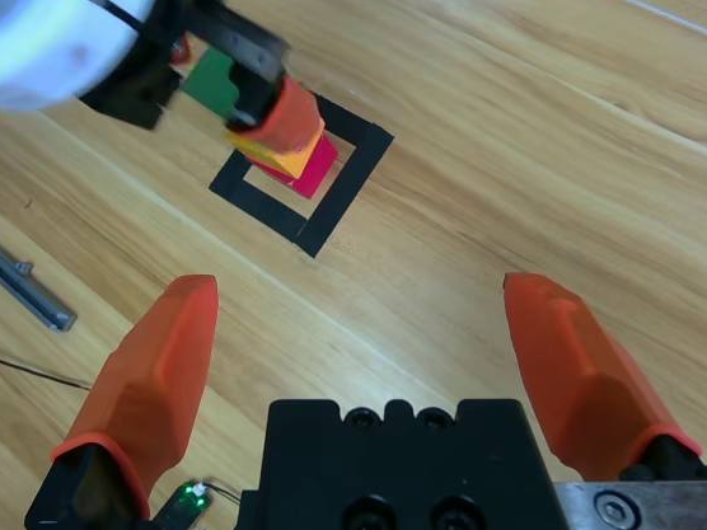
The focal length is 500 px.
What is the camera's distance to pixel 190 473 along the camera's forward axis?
13.80 inches

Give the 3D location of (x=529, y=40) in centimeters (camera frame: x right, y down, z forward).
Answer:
(11.9, -15.2, 33.8)

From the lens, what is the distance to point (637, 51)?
1.055ft

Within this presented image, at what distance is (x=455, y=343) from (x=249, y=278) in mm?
151

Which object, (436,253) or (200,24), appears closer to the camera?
(200,24)

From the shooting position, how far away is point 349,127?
1.173 feet

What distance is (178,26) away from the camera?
0.547ft

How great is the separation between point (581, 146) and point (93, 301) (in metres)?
0.372

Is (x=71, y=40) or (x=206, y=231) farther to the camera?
(x=206, y=231)

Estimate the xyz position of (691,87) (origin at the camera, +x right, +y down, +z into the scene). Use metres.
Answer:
(0.211, -0.111, 0.312)

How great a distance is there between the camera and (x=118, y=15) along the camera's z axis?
0.460 feet

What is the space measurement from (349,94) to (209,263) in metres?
0.161

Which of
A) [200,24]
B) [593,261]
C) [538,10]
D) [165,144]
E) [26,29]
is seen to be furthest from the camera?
[165,144]

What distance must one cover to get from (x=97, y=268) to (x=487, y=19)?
0.346 metres

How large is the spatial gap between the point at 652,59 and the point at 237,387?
35.1 cm

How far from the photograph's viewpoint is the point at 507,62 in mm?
339

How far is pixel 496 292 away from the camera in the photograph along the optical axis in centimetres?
32.2

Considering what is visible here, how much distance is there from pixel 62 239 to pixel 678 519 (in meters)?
0.436

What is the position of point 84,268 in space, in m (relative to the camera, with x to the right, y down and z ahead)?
(-0.215, 0.003, 0.390)

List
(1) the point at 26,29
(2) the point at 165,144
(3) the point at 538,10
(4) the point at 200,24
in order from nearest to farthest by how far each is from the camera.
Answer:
(1) the point at 26,29 < (4) the point at 200,24 < (3) the point at 538,10 < (2) the point at 165,144

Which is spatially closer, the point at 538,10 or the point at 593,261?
the point at 593,261

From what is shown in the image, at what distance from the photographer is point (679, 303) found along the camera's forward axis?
299mm

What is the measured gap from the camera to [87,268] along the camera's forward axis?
39.0 cm
